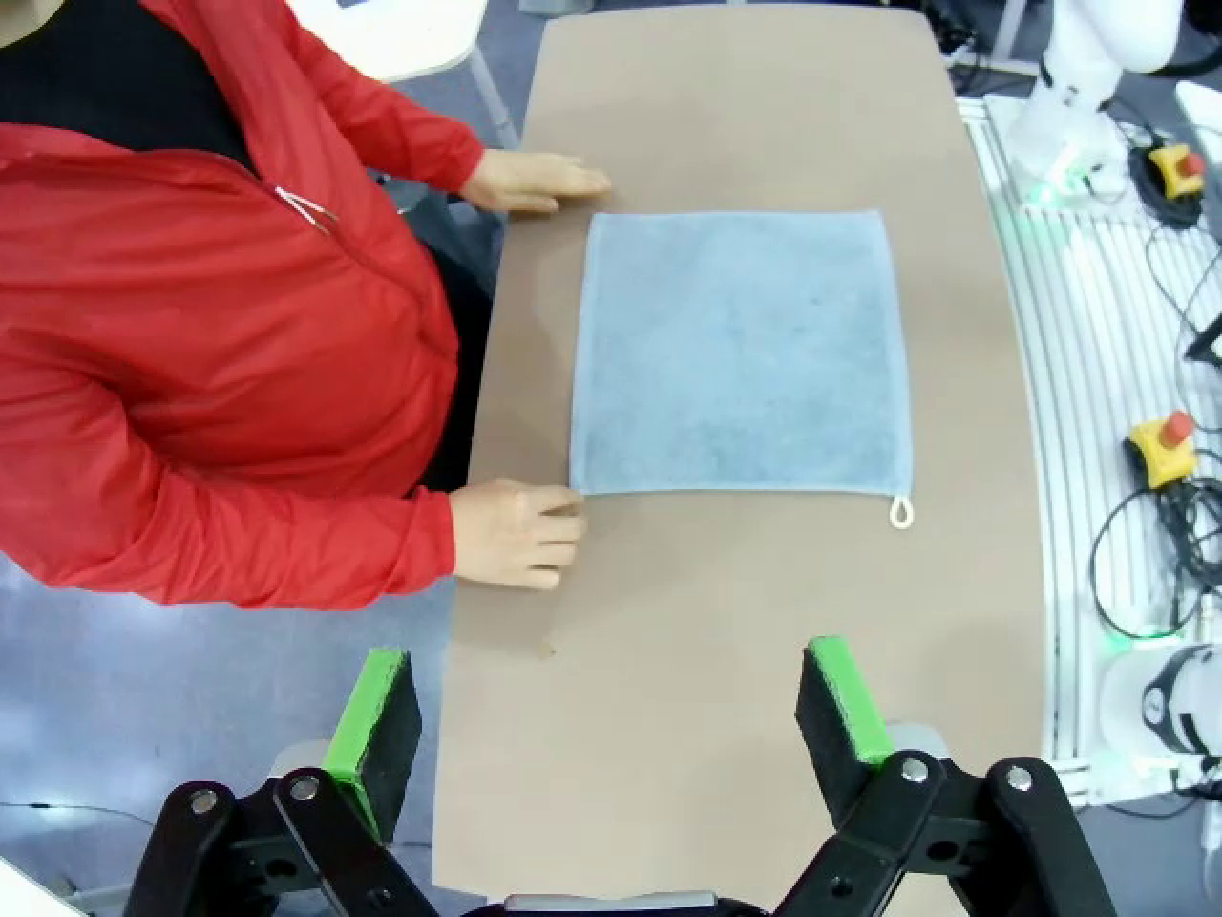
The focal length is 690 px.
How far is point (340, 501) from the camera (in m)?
0.552
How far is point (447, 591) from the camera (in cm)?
164.6
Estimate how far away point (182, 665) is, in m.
1.718
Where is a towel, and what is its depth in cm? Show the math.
Pixel: (741, 354)
Endpoints: (575, 357), (905, 357)
Size in the image = 905 - 575 = 330 px
Actual size ~ 35.8 cm
Distance from the camera = focal length * actual size / size in the image = 690 * 35.8 / 330 = 74.9 cm
